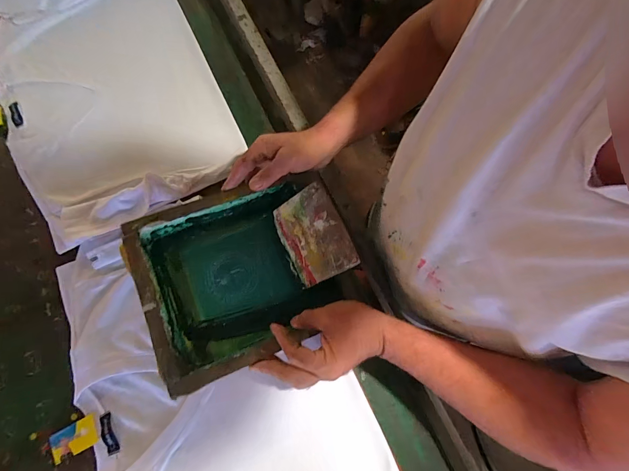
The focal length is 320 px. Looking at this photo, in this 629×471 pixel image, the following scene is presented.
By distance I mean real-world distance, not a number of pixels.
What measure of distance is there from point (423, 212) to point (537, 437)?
249 millimetres

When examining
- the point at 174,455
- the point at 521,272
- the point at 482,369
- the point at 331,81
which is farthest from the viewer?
the point at 331,81

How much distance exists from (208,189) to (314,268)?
24.1 cm

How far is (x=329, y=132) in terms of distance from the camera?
453 millimetres

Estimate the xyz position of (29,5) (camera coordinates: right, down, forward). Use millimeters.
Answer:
(-559, -452, 632)

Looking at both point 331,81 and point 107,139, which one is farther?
point 331,81

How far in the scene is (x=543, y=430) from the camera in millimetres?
313

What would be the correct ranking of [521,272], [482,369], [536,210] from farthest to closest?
[482,369], [521,272], [536,210]

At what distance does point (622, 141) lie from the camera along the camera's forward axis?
0.625 feet

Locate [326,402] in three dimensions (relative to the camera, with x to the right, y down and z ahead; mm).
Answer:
(17, 237, 457)

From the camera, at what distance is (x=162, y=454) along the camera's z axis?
0.43 metres

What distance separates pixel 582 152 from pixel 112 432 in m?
0.60

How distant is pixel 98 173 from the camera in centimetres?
55.8

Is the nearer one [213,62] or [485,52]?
[485,52]

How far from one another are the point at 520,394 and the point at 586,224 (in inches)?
8.16

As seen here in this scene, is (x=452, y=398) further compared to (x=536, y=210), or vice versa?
(x=452, y=398)

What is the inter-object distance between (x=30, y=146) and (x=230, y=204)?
0.39m

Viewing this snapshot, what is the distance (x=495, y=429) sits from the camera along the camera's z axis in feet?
1.13

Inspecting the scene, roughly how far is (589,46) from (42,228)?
0.71 metres

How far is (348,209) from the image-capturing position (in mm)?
556

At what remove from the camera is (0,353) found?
0.48 metres

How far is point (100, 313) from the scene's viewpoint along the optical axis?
481mm

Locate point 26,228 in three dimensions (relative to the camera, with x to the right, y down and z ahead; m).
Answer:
(-0.476, -0.012, 0.532)
